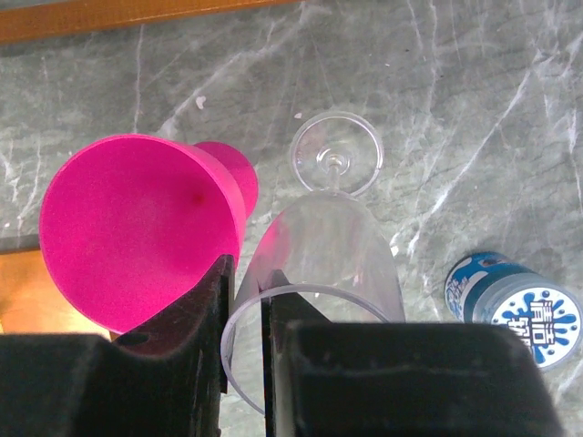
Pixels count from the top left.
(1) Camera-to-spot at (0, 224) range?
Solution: 0.319 m
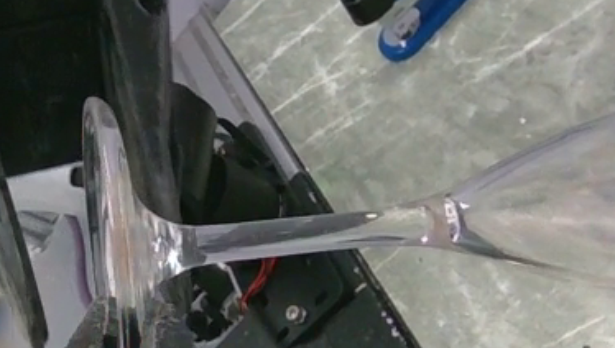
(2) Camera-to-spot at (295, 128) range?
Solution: 0.546 m
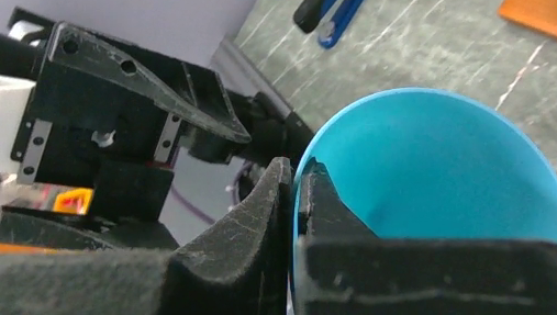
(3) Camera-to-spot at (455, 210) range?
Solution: 0.166 m
